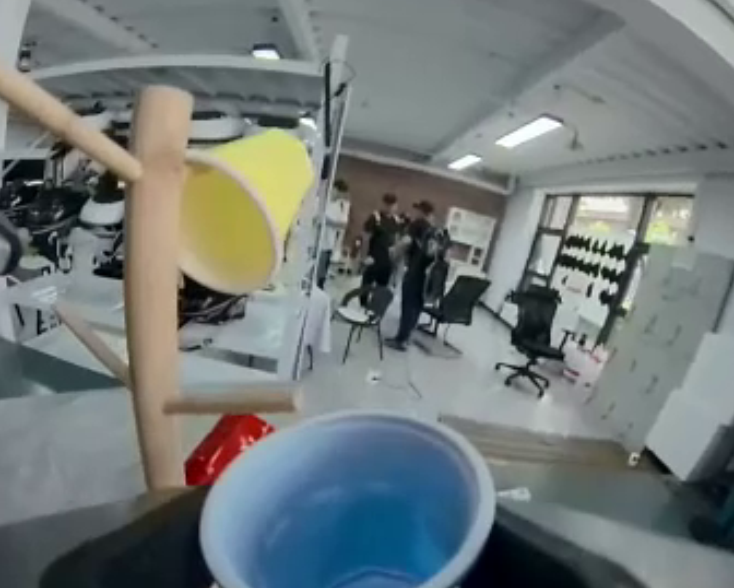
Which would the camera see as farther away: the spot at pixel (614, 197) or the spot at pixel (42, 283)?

spot at pixel (614, 197)

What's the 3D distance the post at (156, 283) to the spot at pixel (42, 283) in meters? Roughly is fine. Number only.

2.7

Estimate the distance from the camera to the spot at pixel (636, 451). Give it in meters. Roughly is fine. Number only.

2.1

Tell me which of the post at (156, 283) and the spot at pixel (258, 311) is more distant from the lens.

spot at pixel (258, 311)

